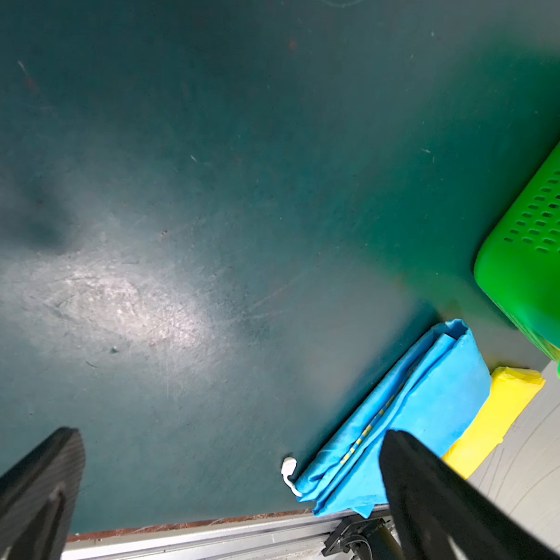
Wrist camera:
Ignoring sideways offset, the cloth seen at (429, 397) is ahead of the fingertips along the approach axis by 17 cm.
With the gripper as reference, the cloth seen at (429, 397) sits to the right.
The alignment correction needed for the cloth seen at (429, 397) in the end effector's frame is 20 cm to the right and 16 cm down.
